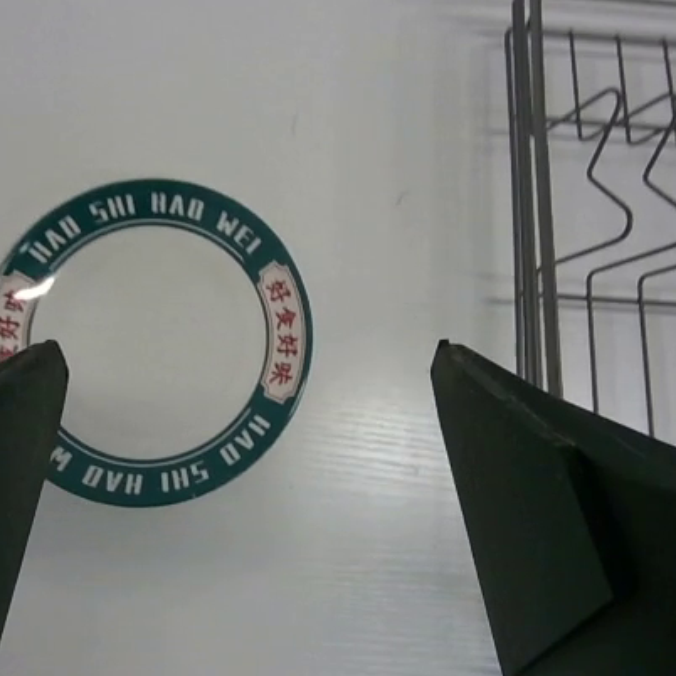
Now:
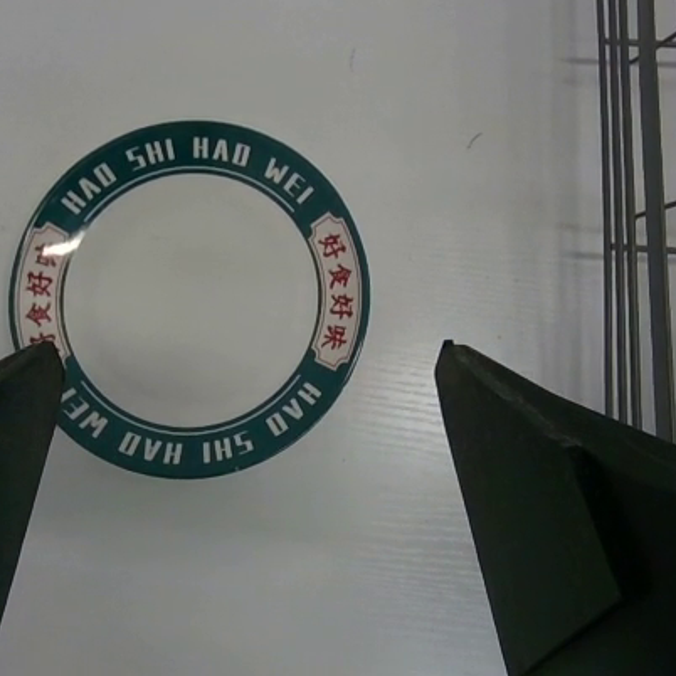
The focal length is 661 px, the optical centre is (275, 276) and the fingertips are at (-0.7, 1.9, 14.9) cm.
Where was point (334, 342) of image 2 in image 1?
[281, 378]
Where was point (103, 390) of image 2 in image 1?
[67, 427]
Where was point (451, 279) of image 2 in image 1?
[384, 321]
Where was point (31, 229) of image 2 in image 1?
out of view
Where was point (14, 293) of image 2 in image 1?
out of view
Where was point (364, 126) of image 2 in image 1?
[305, 185]
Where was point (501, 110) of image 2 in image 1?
[426, 172]
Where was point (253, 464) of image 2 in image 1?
[208, 492]
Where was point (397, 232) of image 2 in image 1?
[336, 279]
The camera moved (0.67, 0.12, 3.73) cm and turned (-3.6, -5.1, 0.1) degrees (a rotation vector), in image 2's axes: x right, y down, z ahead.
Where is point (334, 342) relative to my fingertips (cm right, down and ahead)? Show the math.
Match in image 1: (281, 378)
Lens distortion: small
With the camera's turn undone = (281, 378) rotated by (3.6, 5.1, -0.1) degrees = (340, 336)
Shift in x = 340 - 334 = 6 px, too small to triangulate
Estimated depth ~ 32.8 cm
Right of the camera = (x - centre x) * depth / focal length = (334 - 275) * 32.8 / 661 = 2.9 cm
Down from the camera = (y - centre y) * depth / focal length = (342 - 276) * 32.8 / 661 = 3.3 cm
Offset = (right, down, depth) - fingertips = (2.9, 3.3, 32.8) - (-0.7, 1.9, 14.9) = (3.6, 1.4, 17.9) cm
If I closed now, would that point be between the fingertips? no
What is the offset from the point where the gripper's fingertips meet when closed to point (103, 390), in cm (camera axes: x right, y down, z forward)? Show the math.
Match in image 1: (67, 427)
Lens distortion: small
With the camera's turn undone = (67, 427) rotated by (3.6, 5.1, -0.1) degrees = (132, 381)
Shift in x = 132 - 103 = 29 px
Pixels from centre = 132 - 275 = -143 px
Depth = (focal length * move right - pixels from centre * move ahead) / shift = (661 * 0.67 - (-143) * 3.73) / 29 = (442.87 - (-533.39)) / 29 = 976.26 / 29 = 33.7 cm
Right of the camera = (x - centre x) * depth / focal length = (103 - 275) * 33.7 / 661 = -8.8 cm
Down from the camera = (y - centre y) * depth / focal length = (390 - 276) * 33.7 / 661 = 5.8 cm
Offset = (right, down, depth) - fingertips = (-8.8, 5.8, 33.7) - (-0.7, 1.9, 14.9) = (-8.1, 3.9, 18.8) cm
If I closed now, would that point be between the fingertips? no
